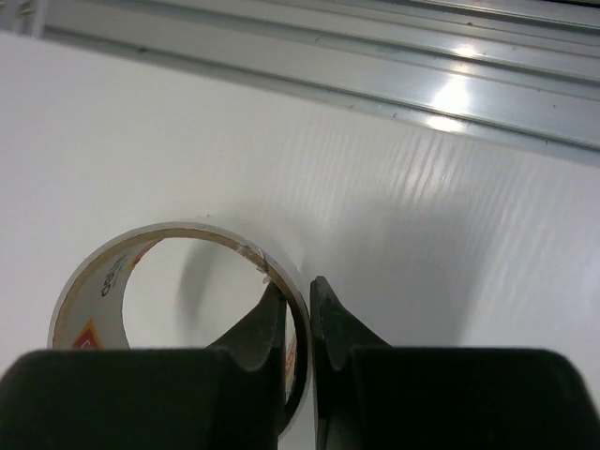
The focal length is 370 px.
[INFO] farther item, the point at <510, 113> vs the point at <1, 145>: The point at <1, 145>
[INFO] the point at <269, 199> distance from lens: 19.7cm
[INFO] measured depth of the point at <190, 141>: 20.8cm
